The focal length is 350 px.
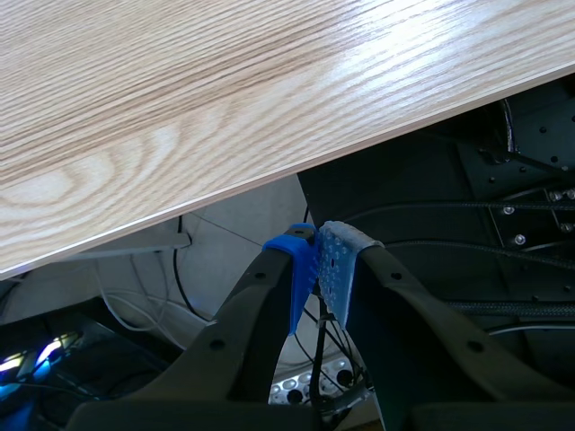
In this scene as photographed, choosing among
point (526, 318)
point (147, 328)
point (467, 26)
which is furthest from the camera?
point (147, 328)

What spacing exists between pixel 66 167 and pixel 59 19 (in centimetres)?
6.5

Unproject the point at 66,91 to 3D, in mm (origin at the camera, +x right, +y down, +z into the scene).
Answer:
(-97, -58, 153)

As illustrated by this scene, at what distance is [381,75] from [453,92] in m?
0.028

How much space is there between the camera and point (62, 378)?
28.15 inches

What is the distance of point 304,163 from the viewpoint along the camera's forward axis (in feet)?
0.466

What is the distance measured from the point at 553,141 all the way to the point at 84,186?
1.266ft

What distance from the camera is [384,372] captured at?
0.089 metres

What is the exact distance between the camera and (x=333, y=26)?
0.140m

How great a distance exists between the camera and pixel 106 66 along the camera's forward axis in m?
0.151

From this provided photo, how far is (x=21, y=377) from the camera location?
2.158ft

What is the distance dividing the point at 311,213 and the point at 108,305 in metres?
0.699

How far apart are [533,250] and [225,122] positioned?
323 millimetres

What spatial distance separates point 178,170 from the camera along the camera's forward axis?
14.7 centimetres

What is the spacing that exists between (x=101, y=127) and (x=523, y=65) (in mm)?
172

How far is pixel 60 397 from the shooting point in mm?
717

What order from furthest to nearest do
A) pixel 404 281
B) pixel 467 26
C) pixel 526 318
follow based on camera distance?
pixel 526 318, pixel 467 26, pixel 404 281

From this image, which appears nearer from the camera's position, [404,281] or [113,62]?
[404,281]

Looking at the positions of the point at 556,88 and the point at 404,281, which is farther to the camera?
the point at 556,88

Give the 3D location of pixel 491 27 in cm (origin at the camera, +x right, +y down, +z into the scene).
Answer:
(7.7, -7.5, 13.3)

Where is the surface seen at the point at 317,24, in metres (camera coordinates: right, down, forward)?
(0.011, -0.080, 0.141)

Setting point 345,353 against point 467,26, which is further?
point 345,353

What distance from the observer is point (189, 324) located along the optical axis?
34.84 inches
